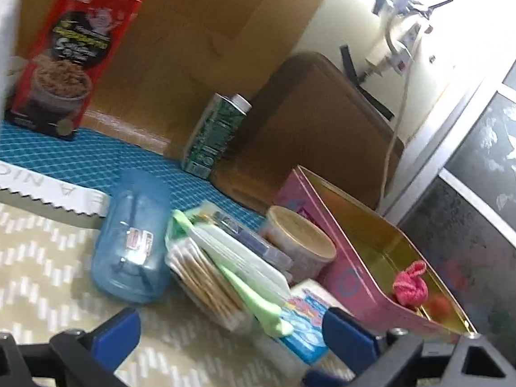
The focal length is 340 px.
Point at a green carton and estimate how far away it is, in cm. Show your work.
Pixel: (217, 134)
Endpoints: (197, 124), (228, 143)
Span in pixels = sqrt((228 - 197)**2 + (143 - 124)**2) = 36 px
True span ~ 5.1 cm
Distance = focal length * true span / span in pixels = 340 * 5.1 / 36 = 48.2 cm
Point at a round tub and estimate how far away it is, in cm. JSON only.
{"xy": [297, 240], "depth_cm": 31.6}
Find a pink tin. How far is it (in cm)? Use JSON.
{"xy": [351, 274], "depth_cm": 32.5}
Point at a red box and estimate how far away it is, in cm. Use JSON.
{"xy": [70, 55], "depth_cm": 27.7}
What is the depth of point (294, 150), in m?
0.561
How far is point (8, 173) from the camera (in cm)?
22.7
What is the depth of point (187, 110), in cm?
47.5
